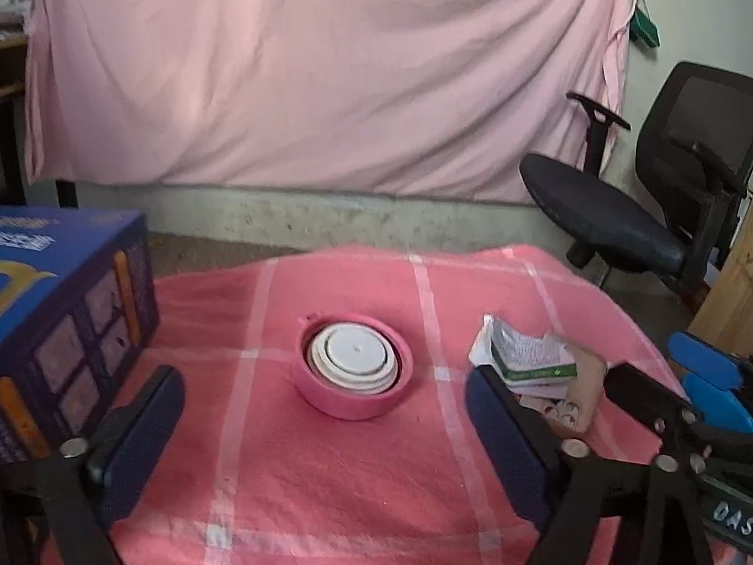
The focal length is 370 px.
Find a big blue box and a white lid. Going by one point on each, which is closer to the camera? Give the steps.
Big blue box: at (36, 308), depth ~ 10.0 cm
White lid: at (354, 357), depth ~ 17.1 cm
Comparison: 10.0 < 17.1
Closer: big blue box
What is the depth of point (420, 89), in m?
0.94
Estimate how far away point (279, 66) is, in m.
0.91
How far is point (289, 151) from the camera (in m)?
1.04
